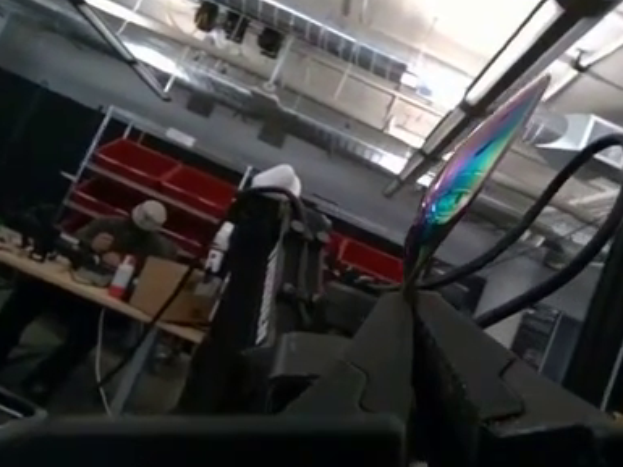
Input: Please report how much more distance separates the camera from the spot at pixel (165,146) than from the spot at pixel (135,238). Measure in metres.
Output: about 1.45 m
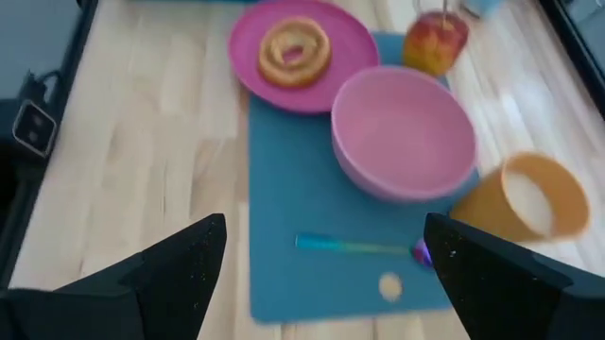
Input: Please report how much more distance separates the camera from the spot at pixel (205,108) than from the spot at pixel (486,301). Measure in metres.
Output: about 0.29 m
